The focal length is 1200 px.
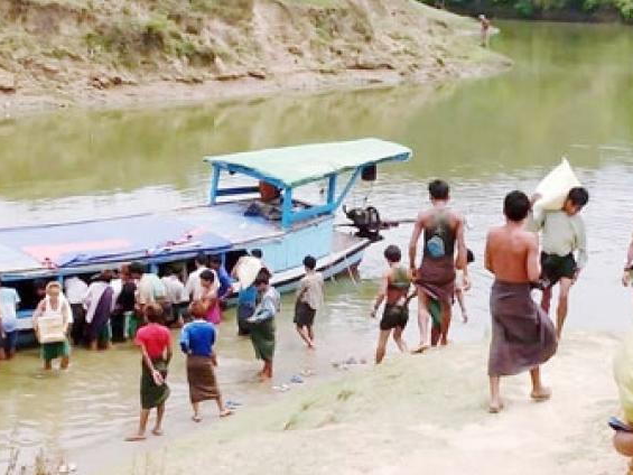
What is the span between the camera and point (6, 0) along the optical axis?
34.6m

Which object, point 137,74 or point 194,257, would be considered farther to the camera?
point 137,74

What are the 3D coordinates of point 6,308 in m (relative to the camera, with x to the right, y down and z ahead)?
(-3.32, 0.76, 13.02)

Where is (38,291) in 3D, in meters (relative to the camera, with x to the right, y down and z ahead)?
(-3.08, 0.60, 13.49)

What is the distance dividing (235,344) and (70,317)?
2089 millimetres

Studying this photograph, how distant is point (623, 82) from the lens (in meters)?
46.5

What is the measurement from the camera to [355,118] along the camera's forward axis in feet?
117

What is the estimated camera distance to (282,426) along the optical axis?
399 inches

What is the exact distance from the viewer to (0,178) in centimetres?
2476

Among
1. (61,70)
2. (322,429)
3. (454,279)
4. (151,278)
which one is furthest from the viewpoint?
(61,70)

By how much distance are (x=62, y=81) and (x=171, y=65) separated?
3996 mm

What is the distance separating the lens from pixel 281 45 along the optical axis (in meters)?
41.0

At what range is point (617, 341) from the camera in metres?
11.4

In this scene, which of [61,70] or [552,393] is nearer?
[552,393]

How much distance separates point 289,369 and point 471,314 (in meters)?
3.29

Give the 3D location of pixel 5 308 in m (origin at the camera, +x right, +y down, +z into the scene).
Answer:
(-3.33, 0.76, 13.00)

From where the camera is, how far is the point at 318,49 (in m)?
42.2

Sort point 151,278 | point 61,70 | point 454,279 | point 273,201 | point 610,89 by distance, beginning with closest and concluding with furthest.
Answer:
point 454,279 → point 151,278 → point 273,201 → point 61,70 → point 610,89

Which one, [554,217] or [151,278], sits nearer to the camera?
[554,217]

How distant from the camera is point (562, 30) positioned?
7380 cm

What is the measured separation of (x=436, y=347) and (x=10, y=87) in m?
23.9

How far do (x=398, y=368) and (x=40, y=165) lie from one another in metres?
17.0

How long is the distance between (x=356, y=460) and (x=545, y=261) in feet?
11.3
